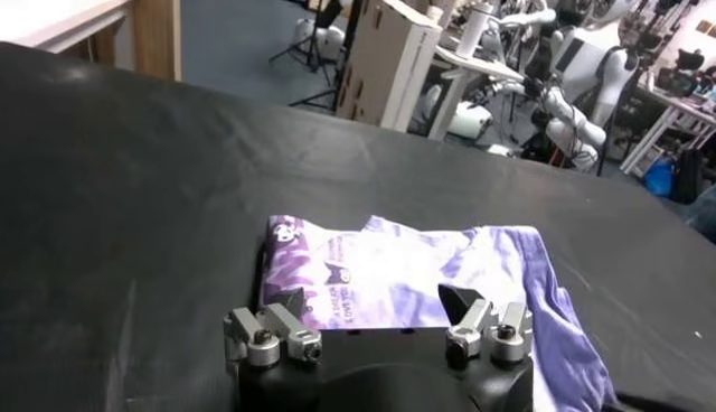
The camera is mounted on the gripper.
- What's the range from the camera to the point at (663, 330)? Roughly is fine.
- About 42 centimetres
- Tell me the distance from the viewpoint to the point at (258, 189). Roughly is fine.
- About 41 centimetres
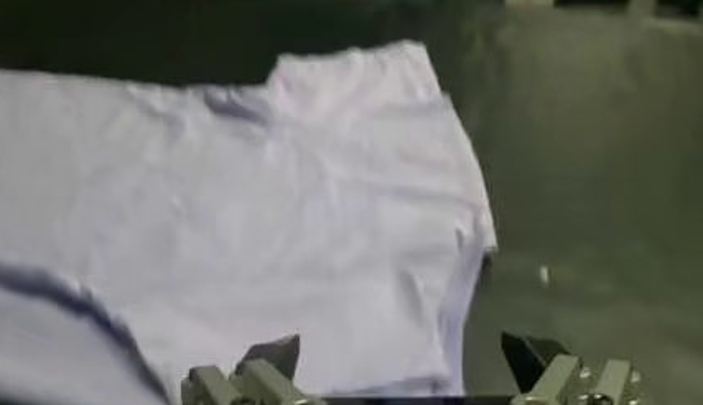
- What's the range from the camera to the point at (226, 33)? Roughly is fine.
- About 66 centimetres
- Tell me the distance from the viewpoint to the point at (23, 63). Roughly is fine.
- About 66 centimetres
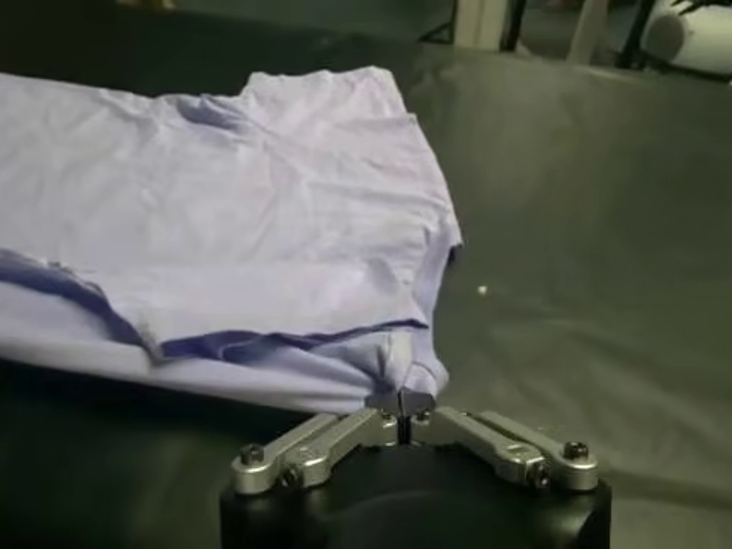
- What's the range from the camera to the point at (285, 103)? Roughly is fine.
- About 47 centimetres
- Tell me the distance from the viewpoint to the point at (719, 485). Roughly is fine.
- About 25 centimetres
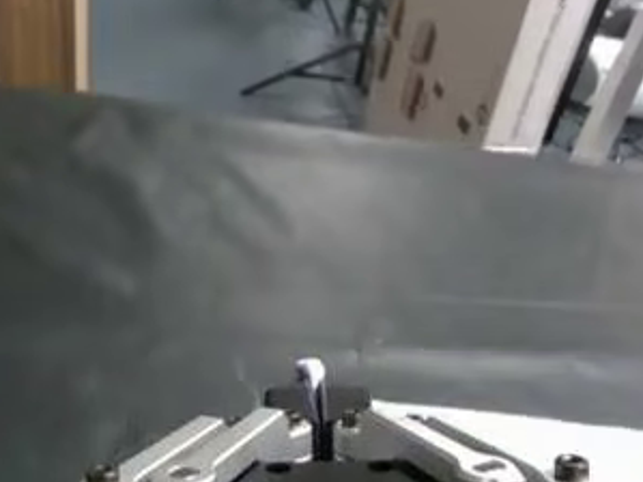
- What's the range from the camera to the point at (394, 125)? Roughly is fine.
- About 176 centimetres
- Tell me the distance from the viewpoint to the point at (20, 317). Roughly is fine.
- About 27 centimetres
